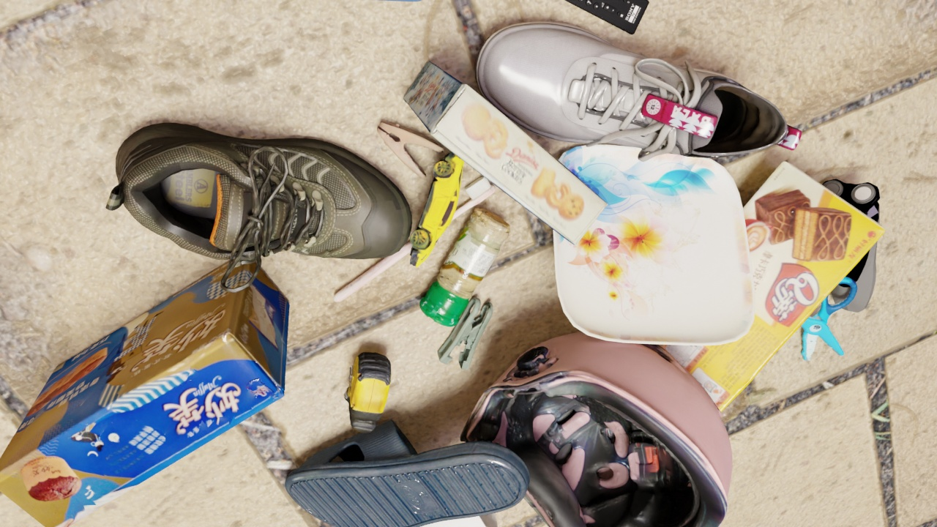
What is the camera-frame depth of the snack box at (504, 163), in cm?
53.0
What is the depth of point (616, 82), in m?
0.501
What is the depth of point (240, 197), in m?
0.462
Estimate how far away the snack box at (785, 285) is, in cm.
65.6
